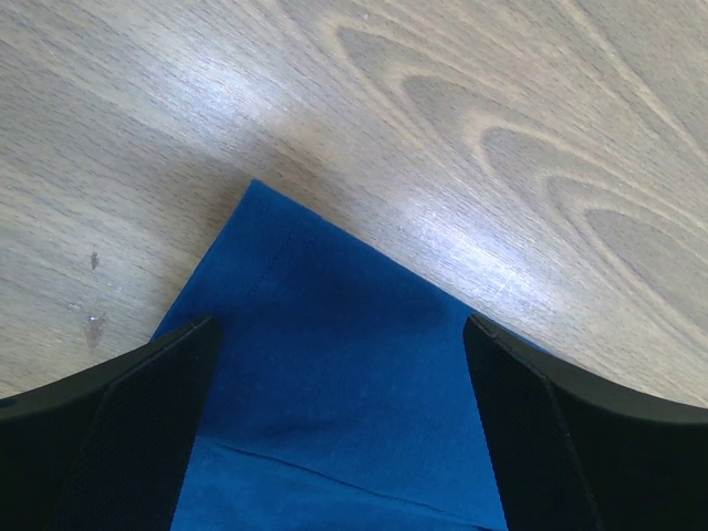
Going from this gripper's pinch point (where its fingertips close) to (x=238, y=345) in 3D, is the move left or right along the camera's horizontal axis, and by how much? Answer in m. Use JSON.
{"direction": "left", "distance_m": 0.036}

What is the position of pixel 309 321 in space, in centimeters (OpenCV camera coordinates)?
(-1.7, 1.8, 15.8)

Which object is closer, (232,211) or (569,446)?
(569,446)

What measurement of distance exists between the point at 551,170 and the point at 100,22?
162 millimetres

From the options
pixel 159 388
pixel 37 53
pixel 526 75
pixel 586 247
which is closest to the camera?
pixel 159 388

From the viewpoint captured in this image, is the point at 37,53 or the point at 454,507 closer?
the point at 37,53

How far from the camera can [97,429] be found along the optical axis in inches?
3.21

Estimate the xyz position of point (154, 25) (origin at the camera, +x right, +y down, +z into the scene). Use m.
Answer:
(-0.062, -0.075, 0.131)

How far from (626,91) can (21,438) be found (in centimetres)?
21.0

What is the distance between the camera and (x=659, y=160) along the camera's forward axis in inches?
7.02

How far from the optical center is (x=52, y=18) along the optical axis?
126 mm

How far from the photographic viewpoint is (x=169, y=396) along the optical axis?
112 millimetres

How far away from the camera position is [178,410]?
4.60 inches

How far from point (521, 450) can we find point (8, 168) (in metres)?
0.166

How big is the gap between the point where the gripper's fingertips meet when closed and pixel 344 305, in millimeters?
11

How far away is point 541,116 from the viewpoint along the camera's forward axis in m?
0.163

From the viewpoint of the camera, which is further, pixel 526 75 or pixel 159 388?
pixel 526 75

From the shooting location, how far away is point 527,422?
3.76 inches

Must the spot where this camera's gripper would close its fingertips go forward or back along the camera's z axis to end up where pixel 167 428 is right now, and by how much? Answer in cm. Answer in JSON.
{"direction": "back", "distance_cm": 3.9}

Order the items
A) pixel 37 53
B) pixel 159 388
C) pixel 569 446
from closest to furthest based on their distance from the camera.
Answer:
pixel 569 446, pixel 159 388, pixel 37 53

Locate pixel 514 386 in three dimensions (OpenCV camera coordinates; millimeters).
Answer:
(38, 28, 103)

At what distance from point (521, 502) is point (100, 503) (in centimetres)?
9.0

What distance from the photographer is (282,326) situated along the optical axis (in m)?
0.156

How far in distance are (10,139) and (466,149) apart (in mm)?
149

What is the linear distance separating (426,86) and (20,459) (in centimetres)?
14.8

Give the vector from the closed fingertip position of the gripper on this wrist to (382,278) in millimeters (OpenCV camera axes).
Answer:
(16, -16, 9)

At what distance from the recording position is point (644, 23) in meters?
0.163
